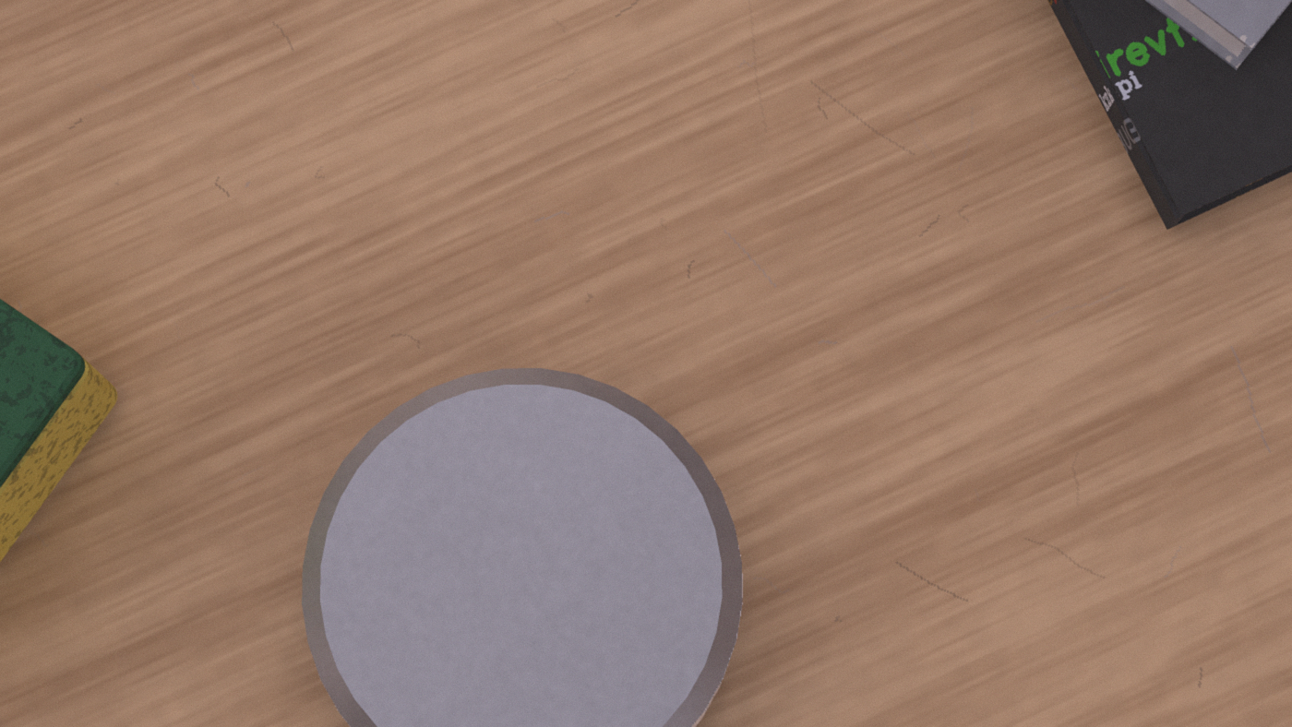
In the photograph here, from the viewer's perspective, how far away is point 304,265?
0.56 metres

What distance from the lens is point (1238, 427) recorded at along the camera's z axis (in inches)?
21.65

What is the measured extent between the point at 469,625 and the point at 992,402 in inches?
4.78

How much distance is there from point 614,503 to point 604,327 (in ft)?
0.18

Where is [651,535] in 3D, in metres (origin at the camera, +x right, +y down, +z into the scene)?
(0.001, 0.033, 0.510)

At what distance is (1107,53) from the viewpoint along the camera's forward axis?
55.4 centimetres

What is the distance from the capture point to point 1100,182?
0.56 meters

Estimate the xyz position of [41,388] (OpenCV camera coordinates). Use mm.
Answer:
(-116, 5, 512)

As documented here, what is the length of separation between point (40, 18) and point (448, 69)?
0.288 ft

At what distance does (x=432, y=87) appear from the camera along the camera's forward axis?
56.4 centimetres

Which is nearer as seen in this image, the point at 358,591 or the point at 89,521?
the point at 358,591

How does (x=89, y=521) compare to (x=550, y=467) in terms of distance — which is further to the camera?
(x=89, y=521)

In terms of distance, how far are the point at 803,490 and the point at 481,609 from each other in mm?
78

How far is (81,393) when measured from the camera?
52.4cm

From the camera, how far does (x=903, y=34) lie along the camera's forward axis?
22.29 inches

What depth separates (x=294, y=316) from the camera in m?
0.55
